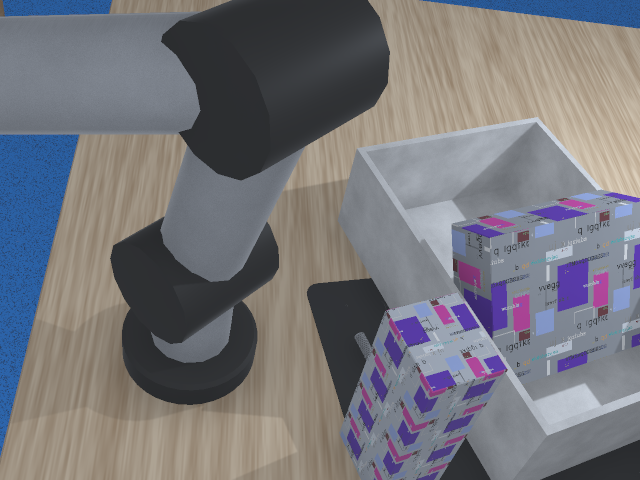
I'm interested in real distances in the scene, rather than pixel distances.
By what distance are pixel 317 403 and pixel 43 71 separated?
17.36 inches

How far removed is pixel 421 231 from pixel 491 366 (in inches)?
15.39

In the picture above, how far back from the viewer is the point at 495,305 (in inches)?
29.93

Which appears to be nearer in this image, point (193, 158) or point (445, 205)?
point (193, 158)

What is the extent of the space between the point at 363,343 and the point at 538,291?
19.0 centimetres

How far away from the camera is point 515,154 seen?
1.012 m

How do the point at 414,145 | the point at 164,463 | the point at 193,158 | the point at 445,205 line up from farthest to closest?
1. the point at 445,205
2. the point at 414,145
3. the point at 164,463
4. the point at 193,158

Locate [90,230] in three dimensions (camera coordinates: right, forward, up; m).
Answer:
(-0.264, 0.894, 0.011)

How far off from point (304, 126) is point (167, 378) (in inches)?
14.28

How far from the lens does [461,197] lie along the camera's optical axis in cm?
103.4

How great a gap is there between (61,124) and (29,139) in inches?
59.28

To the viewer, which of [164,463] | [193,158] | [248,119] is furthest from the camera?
[164,463]

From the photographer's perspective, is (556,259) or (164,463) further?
(556,259)

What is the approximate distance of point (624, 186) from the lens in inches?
43.95

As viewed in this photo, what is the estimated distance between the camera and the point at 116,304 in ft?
2.727

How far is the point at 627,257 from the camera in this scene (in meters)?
0.824

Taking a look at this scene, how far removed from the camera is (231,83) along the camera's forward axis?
0.452 meters

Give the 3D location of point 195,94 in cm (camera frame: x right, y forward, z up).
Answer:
(-7.7, 48.1, 9.0)

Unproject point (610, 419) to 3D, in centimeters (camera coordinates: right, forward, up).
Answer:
(26.7, 71.5, -16.5)

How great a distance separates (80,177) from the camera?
3.110 feet

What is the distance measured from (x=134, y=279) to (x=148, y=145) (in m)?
0.368

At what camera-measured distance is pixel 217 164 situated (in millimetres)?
503

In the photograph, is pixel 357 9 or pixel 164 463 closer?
pixel 357 9
